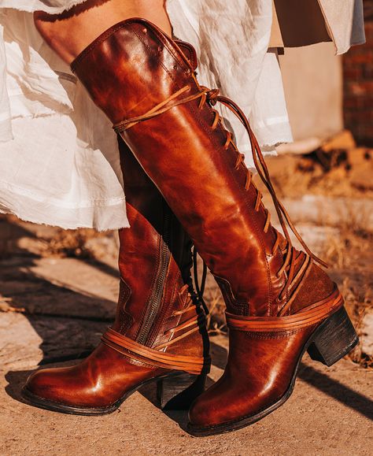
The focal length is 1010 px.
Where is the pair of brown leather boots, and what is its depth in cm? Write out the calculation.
Location: (164, 258)
Opposite edges: (145, 22), (227, 428)
Size in the image = √((227 − 145)² + (428 − 22)²) = 414 px
Actual size ≈ 56.6 cm
Depth = focal length × actual size / size in the image = 1010 × 56.6 / 414 = 138.1 cm
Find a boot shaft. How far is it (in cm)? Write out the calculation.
Location: (192, 163)
Opposite edges: (112, 28), (286, 309)
Size in the image = √((286 − 112)² + (309 − 28)²) = 331 px
Actual size ≈ 44.1 cm
Depth = focal length × actual size / size in the image = 1010 × 44.1 / 331 = 134.6 cm
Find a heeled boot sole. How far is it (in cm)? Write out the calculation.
Location: (166, 395)
Opposite edges: (26, 402), (204, 386)
Size in the image = √((204 − 26)² + (402 − 386)²) = 179 px
Actual size ≈ 25.8 cm
Depth = focal length × actual size / size in the image = 1010 × 25.8 / 179 = 145.6 cm
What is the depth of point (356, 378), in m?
1.553
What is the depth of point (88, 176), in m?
1.526
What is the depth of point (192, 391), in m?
1.466
